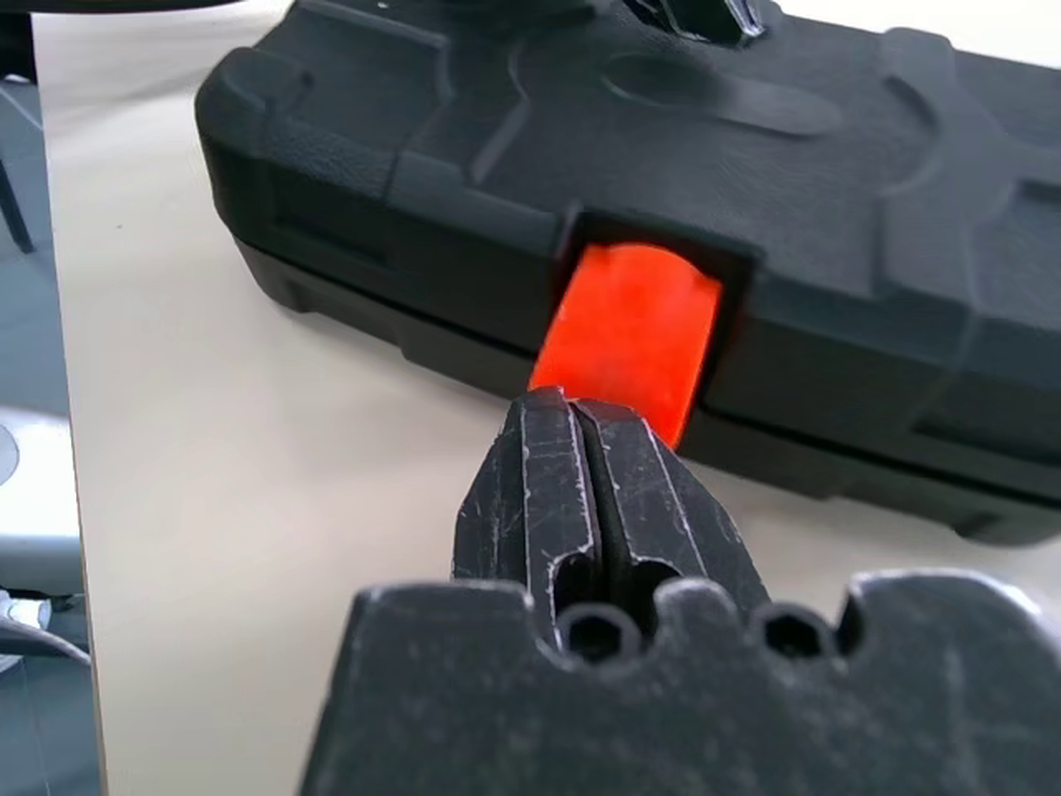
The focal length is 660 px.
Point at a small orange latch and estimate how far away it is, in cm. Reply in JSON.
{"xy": [632, 327], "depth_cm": 12.0}
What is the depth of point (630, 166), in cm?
13.7
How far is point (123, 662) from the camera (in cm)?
13.2
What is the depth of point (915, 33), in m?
0.193
